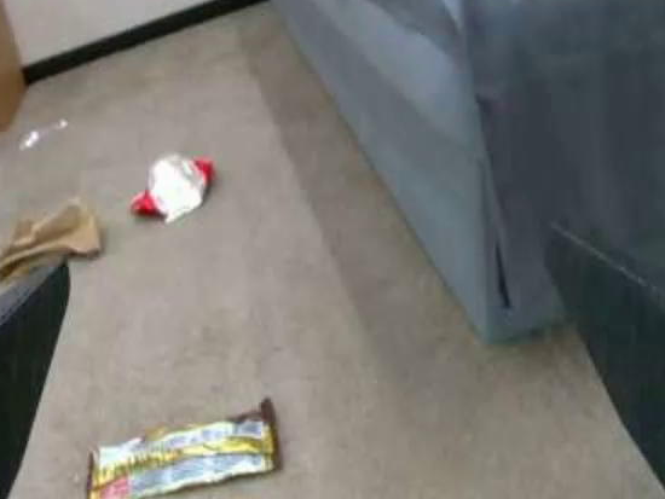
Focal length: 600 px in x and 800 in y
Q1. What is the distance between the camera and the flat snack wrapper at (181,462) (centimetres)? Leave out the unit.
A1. 60.6

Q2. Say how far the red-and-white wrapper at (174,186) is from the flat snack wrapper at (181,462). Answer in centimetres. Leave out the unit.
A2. 48.8

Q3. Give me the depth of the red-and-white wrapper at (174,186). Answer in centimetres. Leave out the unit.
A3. 101.1

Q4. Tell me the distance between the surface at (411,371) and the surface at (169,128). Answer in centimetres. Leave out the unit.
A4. 83.9

